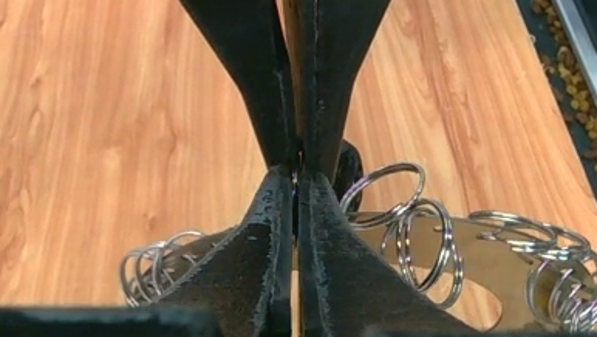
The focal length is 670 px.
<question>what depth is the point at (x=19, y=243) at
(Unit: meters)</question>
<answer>0.450 m</answer>
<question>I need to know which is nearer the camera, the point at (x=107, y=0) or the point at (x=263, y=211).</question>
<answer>The point at (x=263, y=211)</answer>
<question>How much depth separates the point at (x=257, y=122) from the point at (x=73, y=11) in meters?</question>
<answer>0.434 m</answer>
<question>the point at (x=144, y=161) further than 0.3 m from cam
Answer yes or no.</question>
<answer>Yes</answer>
